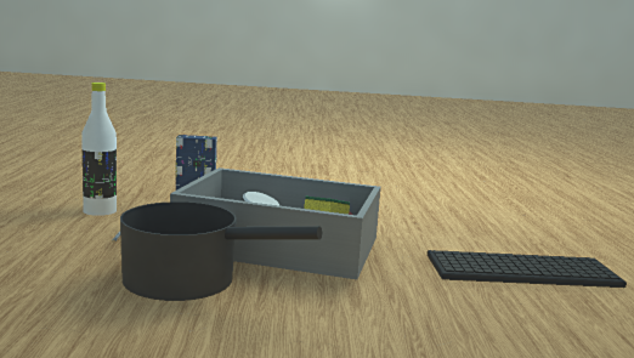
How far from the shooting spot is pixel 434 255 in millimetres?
1325

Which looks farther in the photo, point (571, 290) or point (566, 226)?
point (566, 226)

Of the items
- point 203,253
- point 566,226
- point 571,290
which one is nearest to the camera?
point 203,253

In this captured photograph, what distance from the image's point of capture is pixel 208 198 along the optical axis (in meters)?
1.24

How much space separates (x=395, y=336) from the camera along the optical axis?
99.3cm

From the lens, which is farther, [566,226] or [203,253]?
[566,226]

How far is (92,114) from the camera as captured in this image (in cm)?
144.6

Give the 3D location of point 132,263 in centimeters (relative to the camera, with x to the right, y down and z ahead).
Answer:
(-30.6, 14.1, 106.6)

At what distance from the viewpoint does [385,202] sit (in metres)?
1.76

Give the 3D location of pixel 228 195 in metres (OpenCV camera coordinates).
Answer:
(-0.205, 0.040, 1.499)

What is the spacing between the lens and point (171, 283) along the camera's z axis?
1053 millimetres

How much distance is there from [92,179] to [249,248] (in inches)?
18.03

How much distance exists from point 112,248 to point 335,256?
1.476 feet

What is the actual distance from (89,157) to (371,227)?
655 millimetres

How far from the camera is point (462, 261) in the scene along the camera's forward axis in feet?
4.24

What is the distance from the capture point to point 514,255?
1.36 m

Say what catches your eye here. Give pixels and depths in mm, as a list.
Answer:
- pot [187, 255]: 1046 mm
- sponge [327, 205]: 1273 mm
- bottle [98, 158]: 1450 mm
- keyboard [524, 268]: 1275 mm

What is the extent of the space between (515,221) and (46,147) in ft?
5.01
